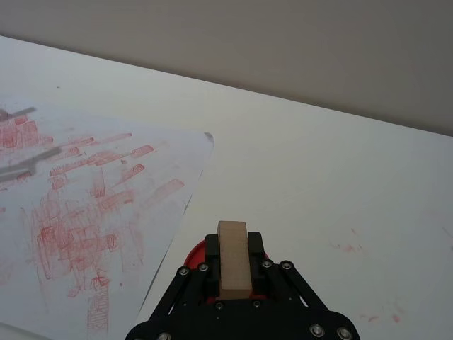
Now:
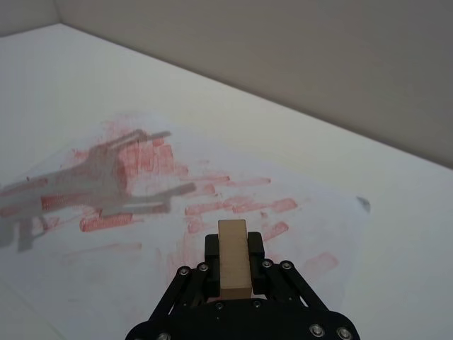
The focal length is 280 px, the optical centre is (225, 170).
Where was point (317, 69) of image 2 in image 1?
[163, 31]
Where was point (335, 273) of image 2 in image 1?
[182, 193]
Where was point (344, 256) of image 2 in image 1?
[190, 179]
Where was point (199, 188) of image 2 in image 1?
[64, 152]
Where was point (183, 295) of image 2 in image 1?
on the gripper
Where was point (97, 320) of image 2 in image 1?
out of view
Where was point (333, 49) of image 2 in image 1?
[169, 10]
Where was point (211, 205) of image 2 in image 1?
[75, 163]
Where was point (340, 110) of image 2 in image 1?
[193, 65]
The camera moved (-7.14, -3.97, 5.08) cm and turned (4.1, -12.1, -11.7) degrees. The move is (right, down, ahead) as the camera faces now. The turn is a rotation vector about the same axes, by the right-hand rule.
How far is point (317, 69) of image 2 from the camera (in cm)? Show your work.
Match in image 1: (163, 31)
Lens distortion: small
With the camera's turn undone = (163, 31) rotated by (-4.1, 12.1, 11.7) degrees = (250, 53)
Shift in x = 250 - 317 = -67 px
Pixels from centre = 250 - 225 = 25 px
Depth = (focal length · move right - pixels from centre · move ahead) / shift = (280 · (-7.14) - 25 · 5.08) / (-67) = (-1999.2 - 127) / (-67) = -2126.2 / (-67) = 31.7 cm
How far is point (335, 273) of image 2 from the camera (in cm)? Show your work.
Match in image 1: (182, 193)
Lens distortion: small
With the camera's turn undone = (182, 193) rotated by (-4.1, 12.1, 11.7) degrees = (235, 210)
Shift in x = 235 - 335 = -100 px
Pixels from centre = 235 - 225 = 10 px
Depth = (focal length · move right - pixels from centre · move ahead) / shift = (280 · (-7.14) - 10 · 5.08) / (-100) = (-1999.2 - 50.8) / (-100) = -2050 / (-100) = 20.5 cm
